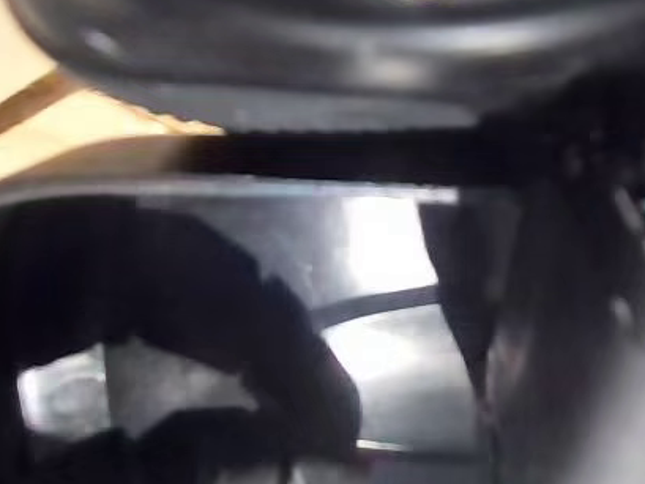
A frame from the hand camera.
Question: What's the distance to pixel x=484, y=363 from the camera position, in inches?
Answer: About 4.0 inches.

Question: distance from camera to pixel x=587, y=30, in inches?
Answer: 2.8 inches.

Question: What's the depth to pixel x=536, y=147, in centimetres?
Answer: 6.1 centimetres, roughly.

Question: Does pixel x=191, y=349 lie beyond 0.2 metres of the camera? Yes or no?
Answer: No

